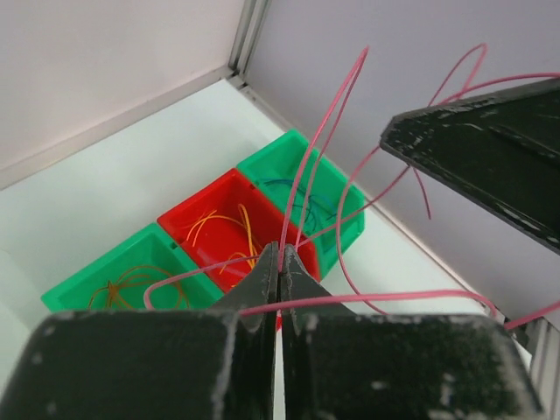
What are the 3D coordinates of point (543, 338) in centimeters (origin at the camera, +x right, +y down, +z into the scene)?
(44.8, 21.6, 58.2)

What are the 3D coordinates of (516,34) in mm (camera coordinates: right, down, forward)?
(275, -210, 398)

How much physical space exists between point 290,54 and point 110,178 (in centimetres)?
36.0

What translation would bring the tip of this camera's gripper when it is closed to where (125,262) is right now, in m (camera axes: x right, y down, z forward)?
(-0.162, 0.034, 0.204)

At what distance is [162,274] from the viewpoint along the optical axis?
1.315 feet

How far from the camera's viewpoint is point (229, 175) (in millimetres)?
419

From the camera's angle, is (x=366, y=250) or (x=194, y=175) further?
(x=366, y=250)

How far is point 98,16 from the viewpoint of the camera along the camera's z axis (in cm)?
36.6

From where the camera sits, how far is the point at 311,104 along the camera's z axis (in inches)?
24.44

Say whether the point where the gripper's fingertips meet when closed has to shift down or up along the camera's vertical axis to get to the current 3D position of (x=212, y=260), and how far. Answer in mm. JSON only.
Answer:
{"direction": "down", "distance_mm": 43}

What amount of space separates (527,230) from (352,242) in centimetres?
38.6

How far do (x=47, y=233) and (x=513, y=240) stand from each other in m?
0.66

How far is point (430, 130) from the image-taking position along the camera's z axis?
0.12 m

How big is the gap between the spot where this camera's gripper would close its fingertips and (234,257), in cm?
31.2

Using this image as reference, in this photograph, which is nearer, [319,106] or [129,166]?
[129,166]

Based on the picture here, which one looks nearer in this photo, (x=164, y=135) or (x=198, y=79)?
(x=164, y=135)

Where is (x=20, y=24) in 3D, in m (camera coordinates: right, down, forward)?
(-0.242, -0.173, 0.313)

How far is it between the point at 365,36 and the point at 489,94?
0.44 metres

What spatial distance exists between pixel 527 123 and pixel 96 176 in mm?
463

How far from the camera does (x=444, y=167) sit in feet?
0.41

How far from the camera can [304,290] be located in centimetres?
9.5

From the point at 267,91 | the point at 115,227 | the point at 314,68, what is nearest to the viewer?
the point at 115,227

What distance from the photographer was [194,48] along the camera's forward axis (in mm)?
537

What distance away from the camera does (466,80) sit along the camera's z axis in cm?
45.5

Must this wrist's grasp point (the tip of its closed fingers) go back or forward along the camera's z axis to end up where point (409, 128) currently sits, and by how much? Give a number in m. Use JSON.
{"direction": "back", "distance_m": 0.024}

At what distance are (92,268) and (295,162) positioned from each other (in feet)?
1.03

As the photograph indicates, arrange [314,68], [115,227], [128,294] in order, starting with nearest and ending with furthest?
[128,294]
[115,227]
[314,68]
